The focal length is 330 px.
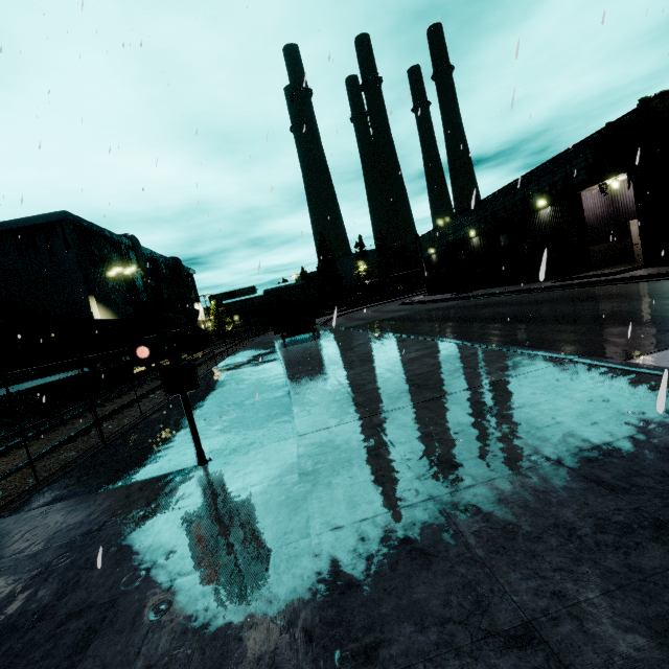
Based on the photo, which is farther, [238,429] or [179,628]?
[238,429]

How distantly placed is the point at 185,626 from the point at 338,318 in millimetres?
46173

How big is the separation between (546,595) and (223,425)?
740 centimetres

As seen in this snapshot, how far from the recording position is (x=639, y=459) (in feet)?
9.75

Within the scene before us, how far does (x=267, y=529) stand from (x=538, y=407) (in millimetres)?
3708

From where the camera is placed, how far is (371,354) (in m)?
11.2

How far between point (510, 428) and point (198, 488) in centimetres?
406

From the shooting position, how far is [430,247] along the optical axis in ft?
138

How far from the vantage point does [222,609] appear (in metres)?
2.41

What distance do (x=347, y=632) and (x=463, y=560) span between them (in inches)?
36.0

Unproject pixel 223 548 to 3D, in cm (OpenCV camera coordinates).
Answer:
(-103, 197, 309)

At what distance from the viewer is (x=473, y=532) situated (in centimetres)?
258

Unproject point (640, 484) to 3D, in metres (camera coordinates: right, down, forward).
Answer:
(2.45, 1.20, 2.68)

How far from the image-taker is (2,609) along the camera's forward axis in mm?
2955

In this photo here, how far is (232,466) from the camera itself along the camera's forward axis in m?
4.85

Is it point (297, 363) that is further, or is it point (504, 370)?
point (297, 363)

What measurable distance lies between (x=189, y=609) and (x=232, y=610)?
368mm

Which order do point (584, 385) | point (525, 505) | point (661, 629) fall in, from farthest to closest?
point (584, 385) > point (525, 505) > point (661, 629)

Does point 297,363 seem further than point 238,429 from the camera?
Yes

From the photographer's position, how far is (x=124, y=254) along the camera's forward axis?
41031 mm

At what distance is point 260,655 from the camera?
2016 millimetres

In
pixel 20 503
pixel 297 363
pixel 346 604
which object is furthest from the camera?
pixel 297 363

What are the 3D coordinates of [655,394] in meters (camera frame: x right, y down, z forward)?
(3.90, 0.73, 4.06)
